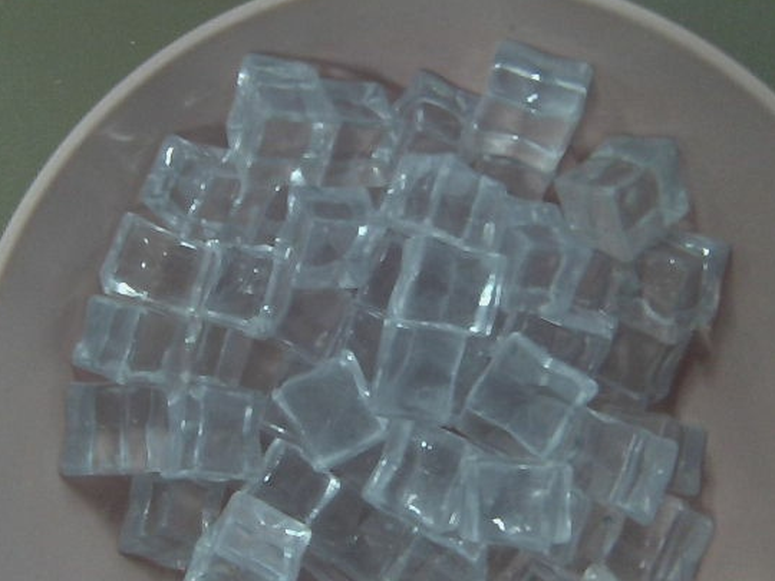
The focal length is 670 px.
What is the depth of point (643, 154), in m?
0.164
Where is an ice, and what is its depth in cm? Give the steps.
Position in the image: (524, 119)
Endpoints: (479, 99), (570, 136)
Span in the image = sqrt((570 - 479)**2 + (136 - 99)**2) = 98 px
True span ~ 2.5 cm
Depth = focal length * true span / span in the image = 670 * 2.5 / 98 = 17.1 cm
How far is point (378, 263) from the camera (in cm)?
17.5
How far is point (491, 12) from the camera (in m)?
0.153
